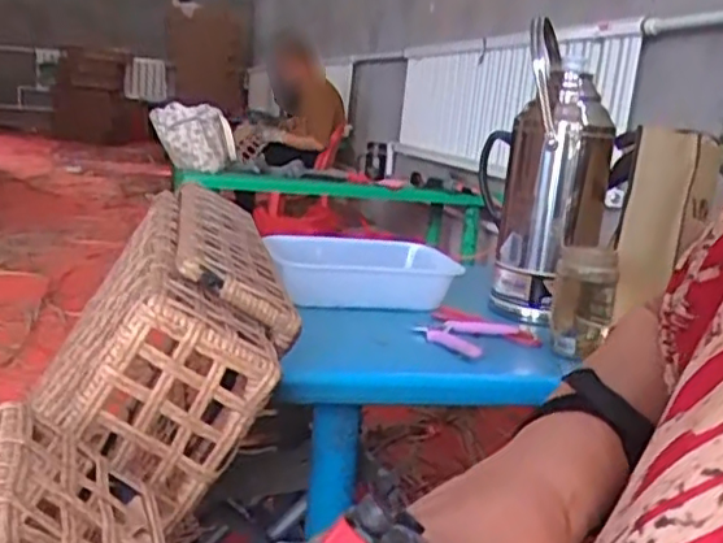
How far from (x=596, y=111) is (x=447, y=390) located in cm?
51.5

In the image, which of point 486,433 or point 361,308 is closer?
point 361,308

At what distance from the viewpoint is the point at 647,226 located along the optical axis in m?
1.011

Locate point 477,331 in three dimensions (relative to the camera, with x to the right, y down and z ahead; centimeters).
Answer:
(16.0, 8.4, 105.3)

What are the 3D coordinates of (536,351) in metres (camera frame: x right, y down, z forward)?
(0.232, 0.106, 1.005)

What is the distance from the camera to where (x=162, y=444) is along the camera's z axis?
24.46 inches

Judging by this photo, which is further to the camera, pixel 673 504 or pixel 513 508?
pixel 513 508

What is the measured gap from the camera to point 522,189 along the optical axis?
1.158m

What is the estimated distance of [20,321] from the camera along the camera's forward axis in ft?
7.887

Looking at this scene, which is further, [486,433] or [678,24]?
[678,24]

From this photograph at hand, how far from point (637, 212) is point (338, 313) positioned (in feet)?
1.428

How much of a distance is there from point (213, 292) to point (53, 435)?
9.06 inches

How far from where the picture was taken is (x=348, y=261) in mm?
1145

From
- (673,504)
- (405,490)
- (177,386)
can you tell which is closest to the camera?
(673,504)

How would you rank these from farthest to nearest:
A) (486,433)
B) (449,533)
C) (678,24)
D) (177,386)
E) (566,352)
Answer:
(678,24), (486,433), (566,352), (177,386), (449,533)

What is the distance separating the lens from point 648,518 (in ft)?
0.713

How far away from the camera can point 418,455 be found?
5.810ft

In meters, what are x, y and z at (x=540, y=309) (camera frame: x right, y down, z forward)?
(0.270, 0.058, 1.146)

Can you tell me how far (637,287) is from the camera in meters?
0.993

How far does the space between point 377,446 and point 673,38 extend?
1.387 metres

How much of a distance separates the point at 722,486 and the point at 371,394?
0.668 m

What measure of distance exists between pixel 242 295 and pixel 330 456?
282 mm

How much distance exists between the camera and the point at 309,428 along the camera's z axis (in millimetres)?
1192
